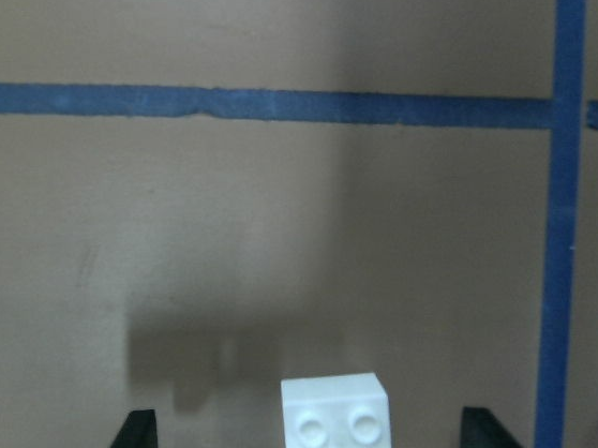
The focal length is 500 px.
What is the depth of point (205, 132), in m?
0.169
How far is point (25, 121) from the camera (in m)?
0.168
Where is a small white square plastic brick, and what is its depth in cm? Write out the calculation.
Position in the image: (338, 434)
Edges: (286, 438), (389, 431)
Size in the image = √((389 - 286)² + (438 - 431)²) = 103 px
Real size ≈ 3.2 cm
Depth = focal length × real size / size in the image = 500 × 3.2 / 103 = 15.5 cm
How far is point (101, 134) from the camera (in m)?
0.169
